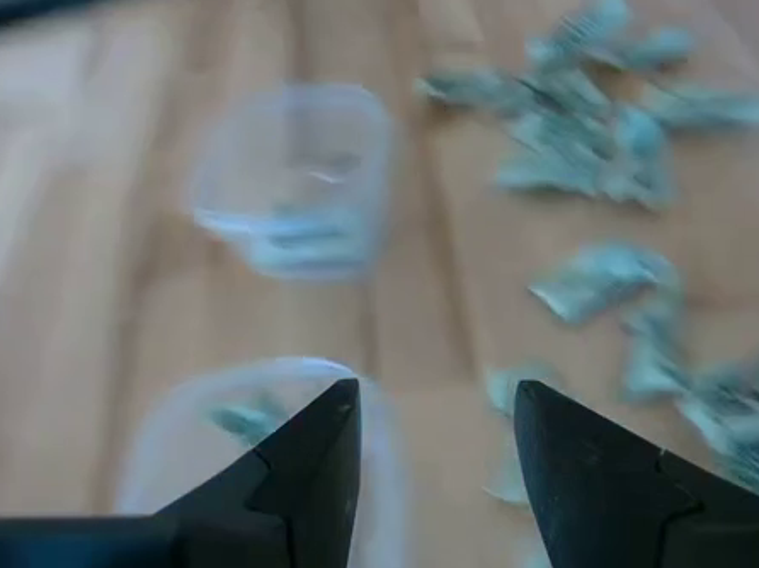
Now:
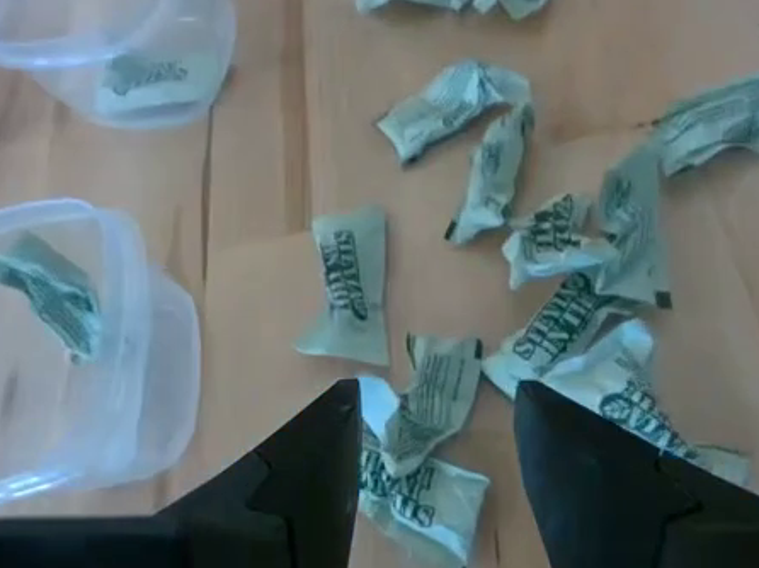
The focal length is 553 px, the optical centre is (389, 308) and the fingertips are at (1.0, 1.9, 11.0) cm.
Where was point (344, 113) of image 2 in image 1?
[495, 276]
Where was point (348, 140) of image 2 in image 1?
[502, 301]
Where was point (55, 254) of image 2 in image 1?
[277, 403]
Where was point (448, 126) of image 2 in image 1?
[603, 297]
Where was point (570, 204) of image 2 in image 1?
[729, 371]
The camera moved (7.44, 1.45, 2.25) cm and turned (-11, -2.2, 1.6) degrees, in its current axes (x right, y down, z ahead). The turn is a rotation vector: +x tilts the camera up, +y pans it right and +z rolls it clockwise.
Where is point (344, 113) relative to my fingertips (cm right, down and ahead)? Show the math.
Match in image 1: (495, 276)
Lens distortion: small
Corrected for the turn = (495, 276) rotated by (11, 2.2, -1.6) degrees = (518, 163)
Parallax in x = 518 - 344 = 174 px
Pixels from centre = 518 - 389 = 129 px
Depth = (focal length * move right - pixels from centre * move ahead) / parallax = (553 * 7.44 - 129 * 2.25) / 174 = (4114.32 - 290.25) / 174 = 3824.07 / 174 = 22.0 cm
Right of the camera = (x - centre x) * depth / focal length = (344 - 389) * 22.0 / 553 = -1.8 cm
Down from the camera = (y - centre y) * depth / focal length = (113 - 308) * 22.0 / 553 = -7.8 cm
From the fingertips = (right, down, depth) - fingertips = (-1.8, -7.8, 22.0) - (1.0, 1.9, 11.0) = (-2.8, -9.7, 11.0) cm
Between the fingers? no
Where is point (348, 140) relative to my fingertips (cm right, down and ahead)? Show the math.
Match in image 1: (502, 301)
Lens distortion: small
Corrected for the turn = (502, 301) rotated by (11, 2.2, -1.6) degrees = (525, 189)
Parallax in x = 525 - 348 = 177 px
Pixels from centre = 525 - 389 = 136 px
Depth = (focal length * move right - pixels from centre * move ahead) / parallax = (553 * 7.44 - 136 * 2.25) / 177 = (4114.32 - 306) / 177 = 3808.32 / 177 = 21.5 cm
Right of the camera = (x - centre x) * depth / focal length = (348 - 389) * 21.5 / 553 = -1.6 cm
Down from the camera = (y - centre y) * depth / focal length = (140 - 308) * 21.5 / 553 = -6.5 cm
From the fingertips = (right, down, depth) - fingertips = (-1.6, -6.5, 21.5) - (1.0, 1.9, 11.0) = (-2.6, -8.4, 10.5) cm
Between the fingers? no
